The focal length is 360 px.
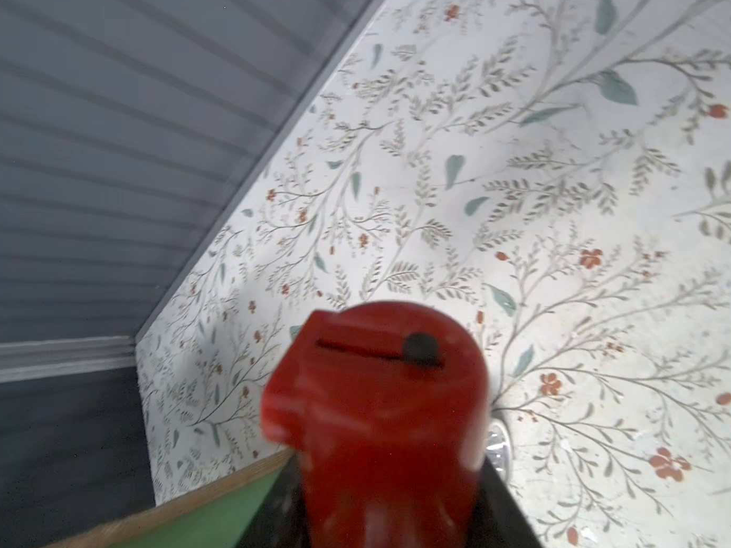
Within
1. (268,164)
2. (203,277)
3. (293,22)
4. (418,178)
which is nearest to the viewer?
(418,178)

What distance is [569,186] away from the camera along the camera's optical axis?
0.249m

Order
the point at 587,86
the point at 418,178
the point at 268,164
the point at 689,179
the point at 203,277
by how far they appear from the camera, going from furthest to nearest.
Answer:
the point at 203,277 → the point at 268,164 → the point at 418,178 → the point at 587,86 → the point at 689,179

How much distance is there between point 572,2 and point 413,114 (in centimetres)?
14.9

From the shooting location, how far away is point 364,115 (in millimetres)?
383

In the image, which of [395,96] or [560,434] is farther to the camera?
[395,96]

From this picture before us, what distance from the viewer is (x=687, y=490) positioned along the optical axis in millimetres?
200

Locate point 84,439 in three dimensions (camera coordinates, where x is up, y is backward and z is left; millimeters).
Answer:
(-283, -707, 514)

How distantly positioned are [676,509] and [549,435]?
0.247 feet

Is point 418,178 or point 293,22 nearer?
point 418,178

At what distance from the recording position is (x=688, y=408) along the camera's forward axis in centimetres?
20.0

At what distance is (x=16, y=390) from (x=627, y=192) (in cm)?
94.7

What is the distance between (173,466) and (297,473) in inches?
25.97

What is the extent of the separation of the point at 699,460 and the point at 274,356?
0.408 meters

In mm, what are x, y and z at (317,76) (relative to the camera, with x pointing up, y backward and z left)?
(229, -440, 58)

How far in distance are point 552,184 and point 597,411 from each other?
0.153m

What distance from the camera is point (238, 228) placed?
535 millimetres

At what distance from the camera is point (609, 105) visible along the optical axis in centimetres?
23.2

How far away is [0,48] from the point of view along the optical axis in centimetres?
33.0

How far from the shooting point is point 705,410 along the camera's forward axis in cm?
19.6

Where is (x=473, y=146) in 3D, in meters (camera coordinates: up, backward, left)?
(0.103, -0.297, -0.093)

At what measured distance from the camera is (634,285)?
22.0cm

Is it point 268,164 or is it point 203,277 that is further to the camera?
point 203,277
